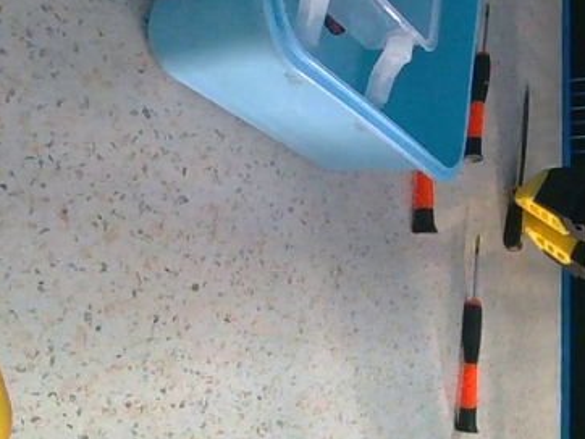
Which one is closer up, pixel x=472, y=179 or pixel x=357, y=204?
pixel x=357, y=204
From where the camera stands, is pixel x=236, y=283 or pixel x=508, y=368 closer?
pixel x=236, y=283
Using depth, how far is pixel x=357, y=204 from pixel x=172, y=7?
6.8 inches
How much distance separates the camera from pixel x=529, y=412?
23.4 inches
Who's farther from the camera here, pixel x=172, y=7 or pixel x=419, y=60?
pixel x=419, y=60
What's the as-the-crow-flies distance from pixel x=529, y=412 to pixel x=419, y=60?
16.0 inches
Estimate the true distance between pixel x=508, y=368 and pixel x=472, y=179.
7.0 inches
